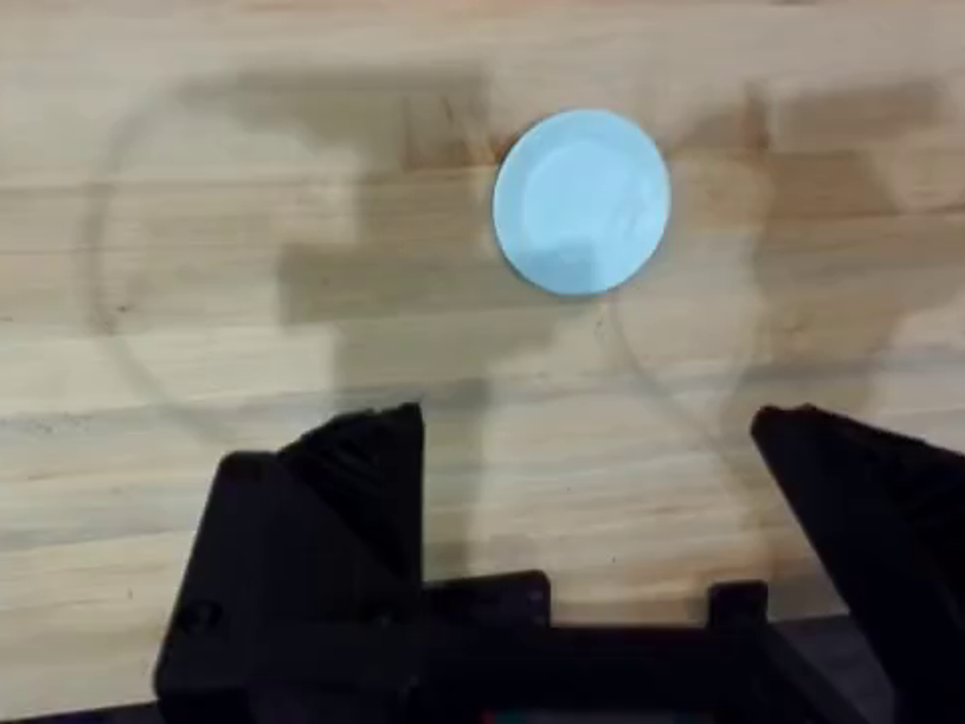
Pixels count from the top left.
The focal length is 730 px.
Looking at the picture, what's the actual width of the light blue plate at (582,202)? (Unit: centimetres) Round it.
approximately 12 cm
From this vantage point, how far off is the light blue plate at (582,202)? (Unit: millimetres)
approximately 461 mm
